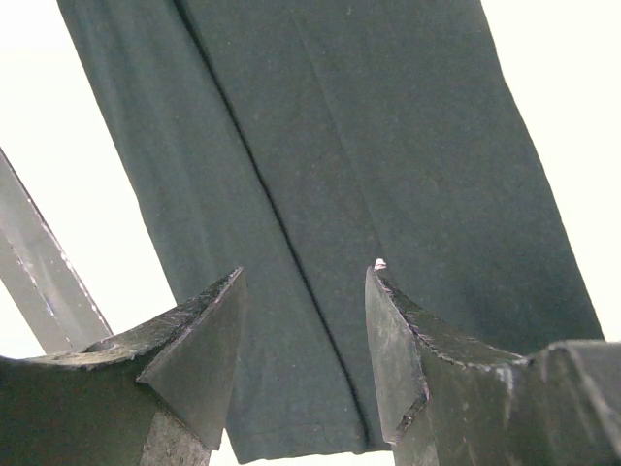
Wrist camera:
Input: Along the approach vector, what's the offset from the TCP to the dark cloth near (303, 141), in cm? Reply in plain English.
Output: About 13.4 cm.
Input: How far does the dark cloth sit to either side of the jaws, in cm? Reply in plain English.
Output: From here, 0.6 cm to the left.
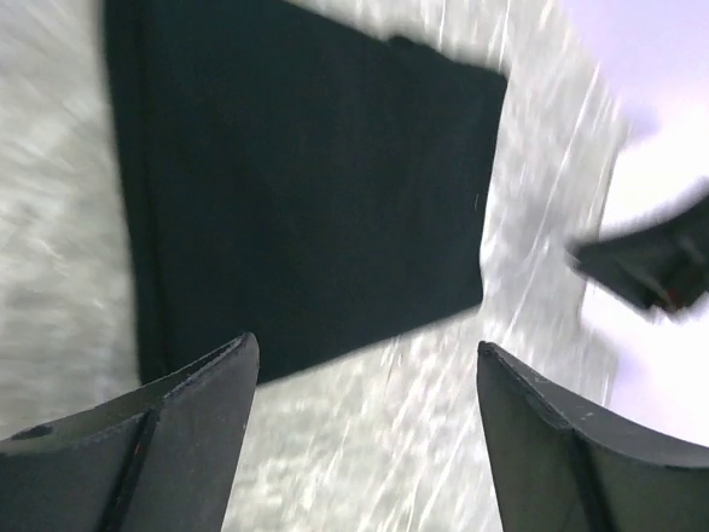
Input: Along the approach vector, what's the offset from the TCP to the dark cloth near (307, 157), in cm? Reply in plain English.
Output: About 18.3 cm.
Input: How far does the dark cloth near (307, 157) sit to either side of the jaws, in cm? Reply in plain English.
Output: From here, 4.7 cm to the left.
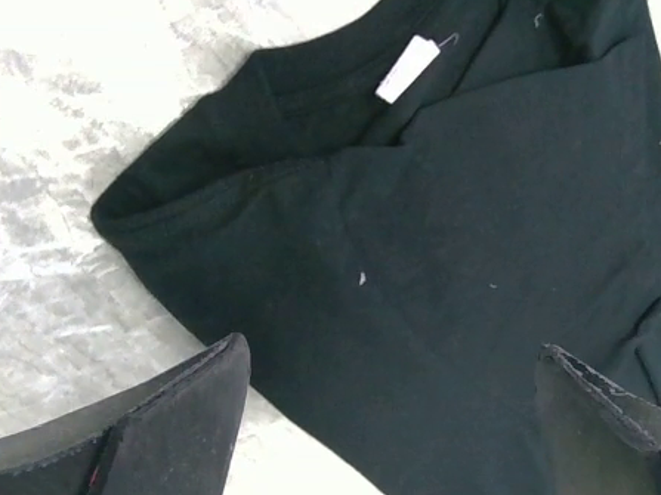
Input: Along the approach vector, what's the offset from the TCP to the black t-shirt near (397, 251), in cm? Reply in plain English.
Output: About 11.6 cm.
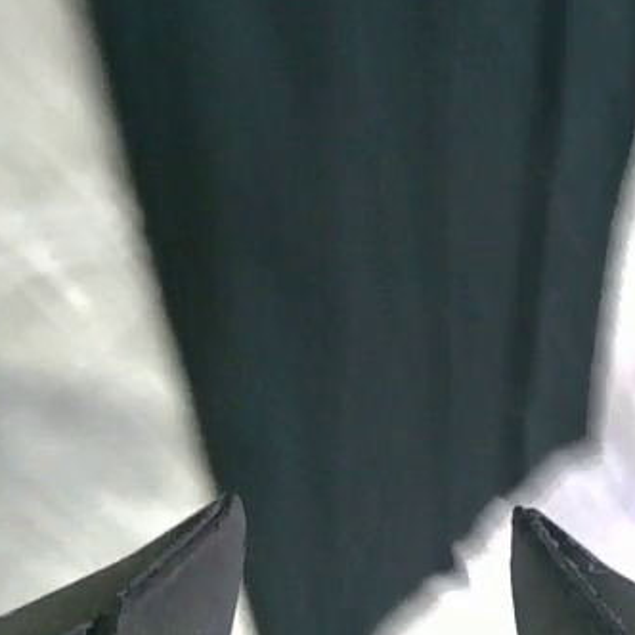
Input: Along the approach vector, what's the offset from the TCP to the dark cloth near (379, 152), in cm? Reply in plain English.
Output: About 14.9 cm.
